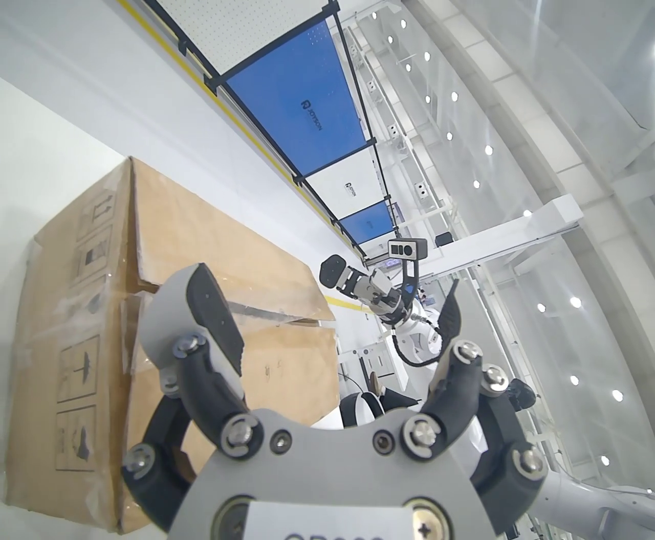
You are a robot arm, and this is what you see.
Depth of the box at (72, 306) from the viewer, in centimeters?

~15.2 centimeters

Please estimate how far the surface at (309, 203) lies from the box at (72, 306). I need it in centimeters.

~368.7 centimeters

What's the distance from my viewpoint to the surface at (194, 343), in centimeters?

~7.5 centimeters

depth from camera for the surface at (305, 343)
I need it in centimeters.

~32.7 centimeters

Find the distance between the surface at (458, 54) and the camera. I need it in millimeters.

~6872 millimeters

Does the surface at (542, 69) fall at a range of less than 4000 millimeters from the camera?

no

